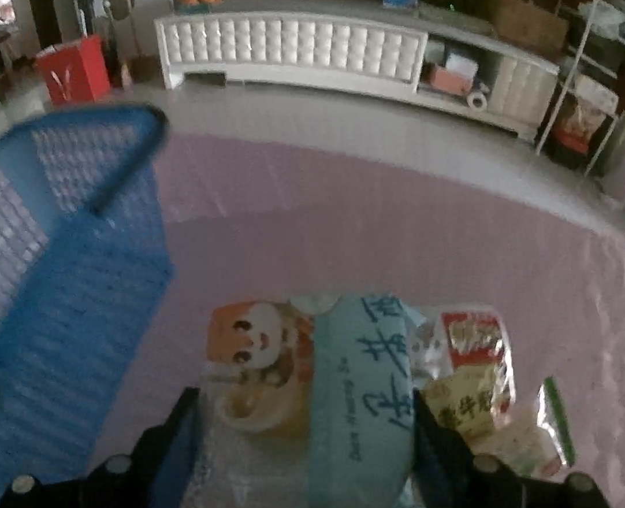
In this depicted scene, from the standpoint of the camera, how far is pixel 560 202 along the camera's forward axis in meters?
1.101

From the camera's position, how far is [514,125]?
130.0 cm

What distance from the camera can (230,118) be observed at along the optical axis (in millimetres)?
1273

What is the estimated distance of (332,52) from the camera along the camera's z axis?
1260 mm

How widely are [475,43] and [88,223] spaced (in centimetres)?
144.4

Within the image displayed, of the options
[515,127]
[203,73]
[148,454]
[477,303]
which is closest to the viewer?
[148,454]

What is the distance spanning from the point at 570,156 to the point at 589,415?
149.3 cm

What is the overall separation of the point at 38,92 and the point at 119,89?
3.096 ft

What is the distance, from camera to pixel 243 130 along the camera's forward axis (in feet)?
3.984

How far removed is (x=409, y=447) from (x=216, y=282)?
0.679 ft

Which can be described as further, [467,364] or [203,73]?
[203,73]

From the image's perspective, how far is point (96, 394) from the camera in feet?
0.542

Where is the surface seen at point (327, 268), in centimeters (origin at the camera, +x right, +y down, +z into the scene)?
(1.1, 1.1, 27.5)

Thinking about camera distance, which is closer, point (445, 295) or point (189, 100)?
point (445, 295)

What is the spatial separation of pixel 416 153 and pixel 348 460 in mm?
1224

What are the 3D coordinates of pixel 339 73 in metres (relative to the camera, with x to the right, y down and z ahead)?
(0.113, -0.747, 1.315)

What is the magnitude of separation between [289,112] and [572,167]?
126.1cm

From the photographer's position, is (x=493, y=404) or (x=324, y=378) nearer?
(x=324, y=378)

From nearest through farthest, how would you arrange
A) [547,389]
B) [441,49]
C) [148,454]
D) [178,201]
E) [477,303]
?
1. [148,454]
2. [547,389]
3. [477,303]
4. [178,201]
5. [441,49]

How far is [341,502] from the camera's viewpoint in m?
0.076

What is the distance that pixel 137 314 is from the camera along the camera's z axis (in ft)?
0.665

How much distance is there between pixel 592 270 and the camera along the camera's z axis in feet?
0.972

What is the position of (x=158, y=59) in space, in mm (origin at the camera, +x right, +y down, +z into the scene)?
(-824, -1105, 1611)
